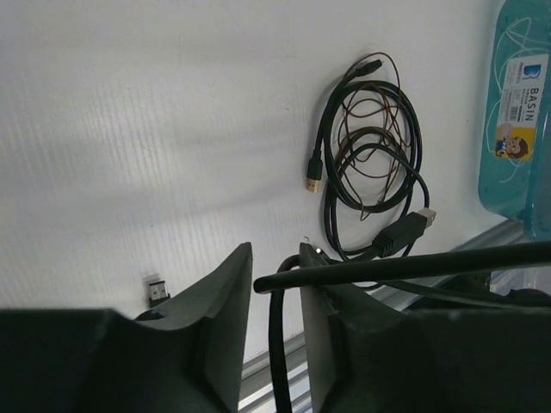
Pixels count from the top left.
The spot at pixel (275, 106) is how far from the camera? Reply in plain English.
From the viewpoint of this photo, the spot at pixel (275, 106) is 28.6 centimetres away.
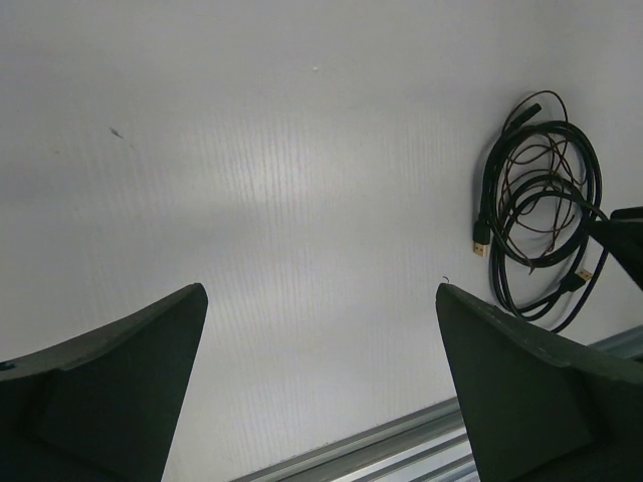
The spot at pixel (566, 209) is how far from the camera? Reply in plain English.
From the viewpoint of this photo, the spot at pixel (566, 209) is 38.8 centimetres away.
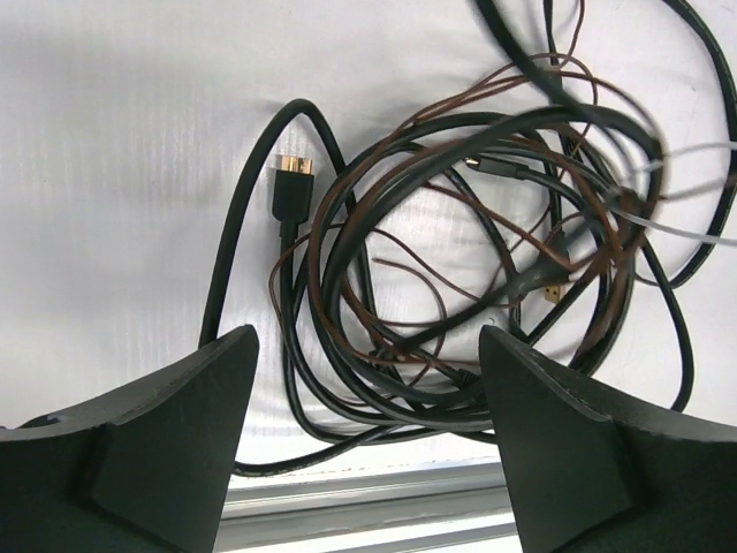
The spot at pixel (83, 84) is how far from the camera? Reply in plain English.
From the viewpoint of this photo, the spot at pixel (83, 84) is 16.6 centimetres away.
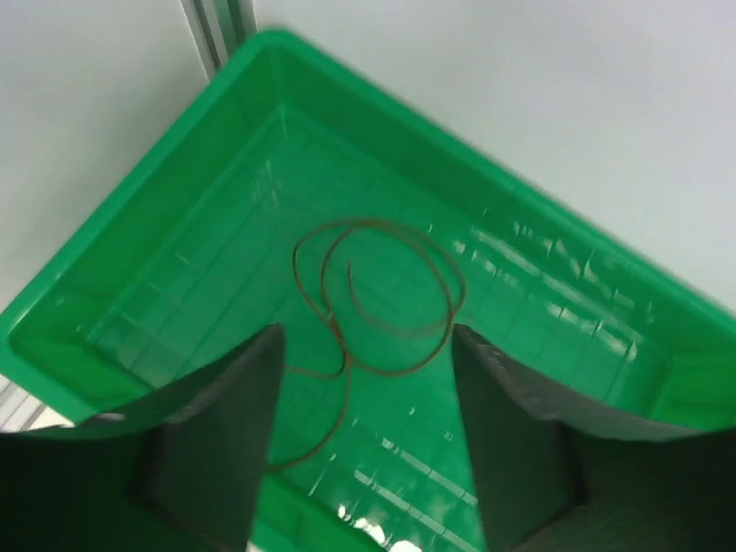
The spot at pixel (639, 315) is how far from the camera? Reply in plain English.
From the viewpoint of this photo, the spot at pixel (639, 315) is 30.1 centimetres away.
